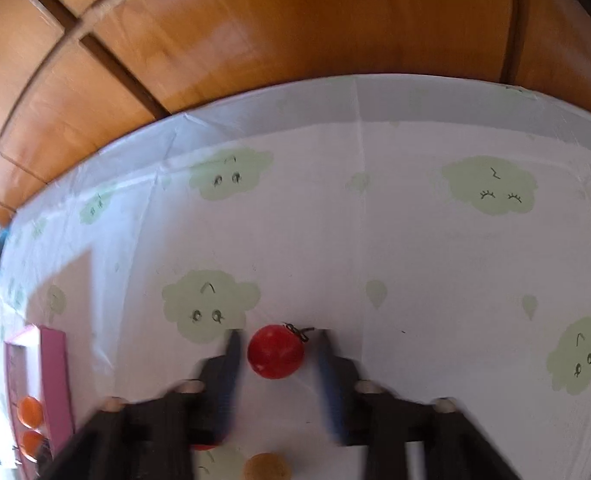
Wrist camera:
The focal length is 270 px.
which of the point at (145,301) and the point at (336,478) does the camera see from farther away Answer: point at (145,301)
The point at (231,240) or the point at (317,457), which one's closer? Answer: point at (317,457)
Estimate depth: the point at (449,317). (Unit: m) A rough figure will do. Answer: 0.11
i need the depth for the point at (301,409)
(Unit: m) A rough figure will do. Answer: 0.11
Now find how far the point at (336,478) is from the point at (301,409). (Unit: m) A rough figure will do. Answer: 0.04
does the point at (184,278) sit further than 0.1 metres away from the lens Answer: Yep
